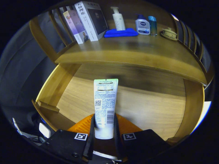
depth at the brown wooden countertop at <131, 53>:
0.159 metres
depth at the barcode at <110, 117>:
0.113 metres
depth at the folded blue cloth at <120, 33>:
0.231 metres
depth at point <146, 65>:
0.130 metres
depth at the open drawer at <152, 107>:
0.191 metres
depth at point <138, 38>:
0.215 metres
